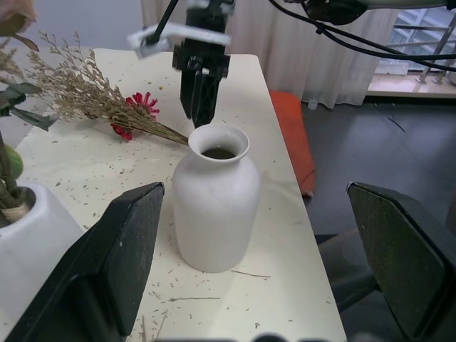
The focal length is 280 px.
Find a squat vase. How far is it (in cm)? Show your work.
Pixel: (213, 199)
Edge pixels: (172, 192), (257, 204)
Apparent span = √((257 − 172)² + (204 − 192)²) = 86 px
Real span ≈ 7.0 cm
Distance = focal length × real span / apparent span = 280 × 7.0 / 86 = 22.8 cm
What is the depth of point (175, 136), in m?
0.39
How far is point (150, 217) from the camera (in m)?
0.09
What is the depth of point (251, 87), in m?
0.55
